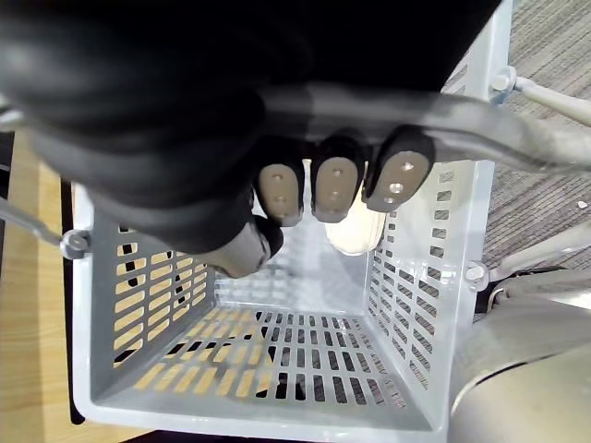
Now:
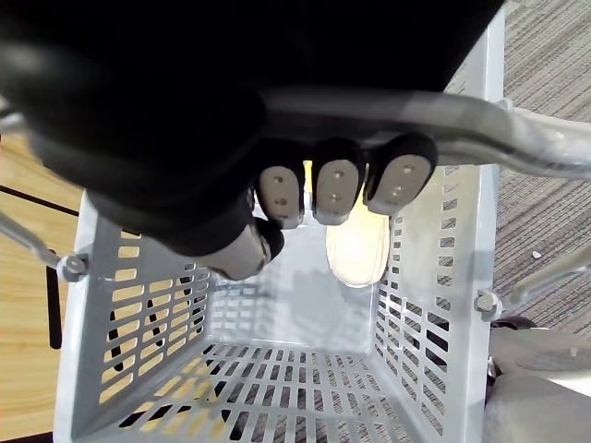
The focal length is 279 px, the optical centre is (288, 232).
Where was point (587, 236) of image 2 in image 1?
out of view
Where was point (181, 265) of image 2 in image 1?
hidden
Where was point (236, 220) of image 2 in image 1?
on the gripper
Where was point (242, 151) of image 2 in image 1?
on the gripper
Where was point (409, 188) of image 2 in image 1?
on the gripper
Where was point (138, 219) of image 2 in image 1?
on the gripper
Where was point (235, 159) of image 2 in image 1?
on the gripper
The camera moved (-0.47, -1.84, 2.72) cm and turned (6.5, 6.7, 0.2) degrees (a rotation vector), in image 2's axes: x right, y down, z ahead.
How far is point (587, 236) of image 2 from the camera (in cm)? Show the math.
Match in image 1: out of view, so can't triangulate
Estimated depth ≈ 61.8 cm
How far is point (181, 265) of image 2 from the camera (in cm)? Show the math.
Match in image 1: hidden, so can't triangulate
Estimated depth ≈ 27.6 cm
